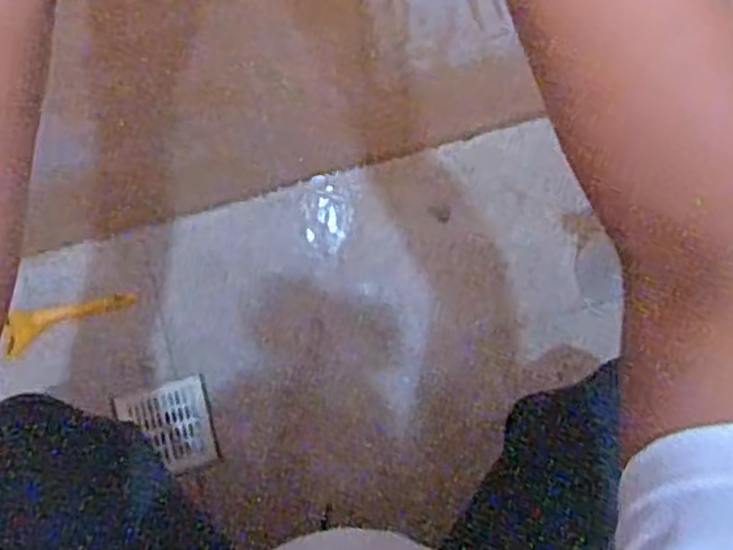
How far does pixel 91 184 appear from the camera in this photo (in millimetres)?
685

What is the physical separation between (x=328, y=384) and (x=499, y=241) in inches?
9.96

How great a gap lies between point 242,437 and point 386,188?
0.326 meters

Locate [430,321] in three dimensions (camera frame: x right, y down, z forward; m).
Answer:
(0.073, 0.053, 0.873)

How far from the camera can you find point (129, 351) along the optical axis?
0.860m

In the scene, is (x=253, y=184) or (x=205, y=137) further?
(x=253, y=184)

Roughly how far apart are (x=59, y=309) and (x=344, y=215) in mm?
334

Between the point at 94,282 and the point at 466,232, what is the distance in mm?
427

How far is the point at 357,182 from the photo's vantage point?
35.63 inches

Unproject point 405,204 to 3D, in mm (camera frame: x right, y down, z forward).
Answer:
(46, -82, 903)

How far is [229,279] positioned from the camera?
88.1cm

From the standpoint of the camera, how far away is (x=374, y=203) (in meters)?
0.901

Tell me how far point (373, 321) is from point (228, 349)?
0.543ft

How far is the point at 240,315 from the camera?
876mm

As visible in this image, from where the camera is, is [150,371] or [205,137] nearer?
[205,137]

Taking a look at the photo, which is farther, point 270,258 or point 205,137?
point 270,258

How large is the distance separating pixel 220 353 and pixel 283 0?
1.405 feet

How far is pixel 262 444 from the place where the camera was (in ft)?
2.767

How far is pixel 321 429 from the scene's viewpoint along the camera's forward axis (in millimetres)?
848

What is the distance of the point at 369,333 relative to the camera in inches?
34.39

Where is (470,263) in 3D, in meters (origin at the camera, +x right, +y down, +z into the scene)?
(0.120, -0.013, 0.889)
